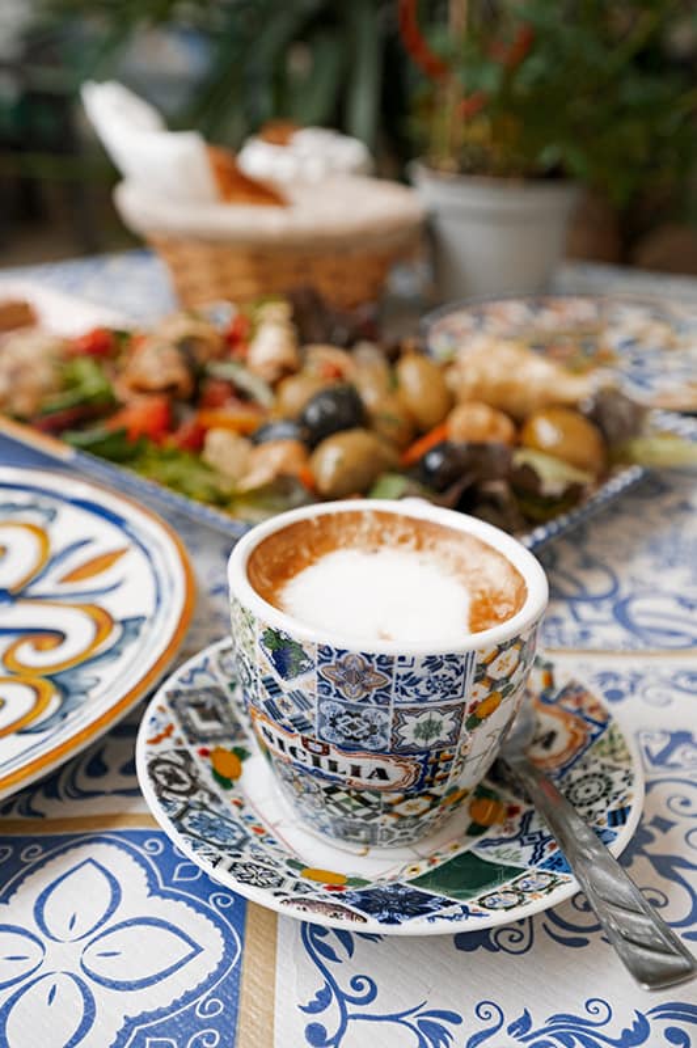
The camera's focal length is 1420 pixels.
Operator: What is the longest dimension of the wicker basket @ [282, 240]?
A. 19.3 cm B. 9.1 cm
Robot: A. 19.3 cm
